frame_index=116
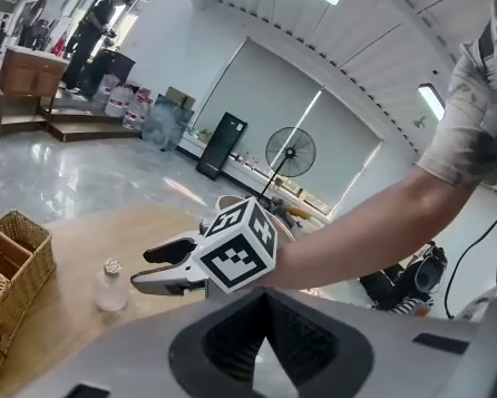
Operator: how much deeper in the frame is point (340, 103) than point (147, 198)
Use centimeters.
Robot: 151
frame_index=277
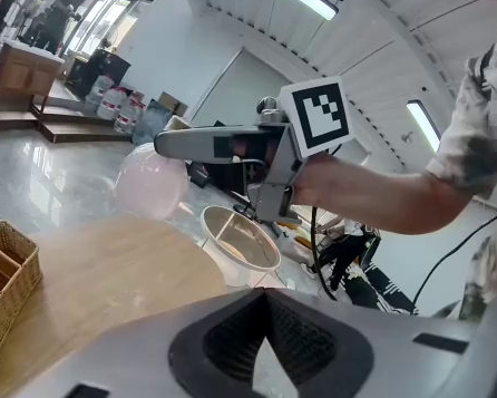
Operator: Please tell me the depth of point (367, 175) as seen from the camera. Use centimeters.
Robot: 18
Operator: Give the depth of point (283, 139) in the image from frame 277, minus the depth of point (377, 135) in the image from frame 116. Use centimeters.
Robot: -296
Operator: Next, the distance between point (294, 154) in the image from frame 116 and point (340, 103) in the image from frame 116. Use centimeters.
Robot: 177
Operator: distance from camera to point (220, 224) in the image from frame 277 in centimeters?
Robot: 133
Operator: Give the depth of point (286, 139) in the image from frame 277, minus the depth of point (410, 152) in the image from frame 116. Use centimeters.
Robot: -271
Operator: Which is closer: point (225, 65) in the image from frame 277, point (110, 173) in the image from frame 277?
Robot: point (110, 173) in the image from frame 277
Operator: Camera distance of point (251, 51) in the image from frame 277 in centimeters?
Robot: 281
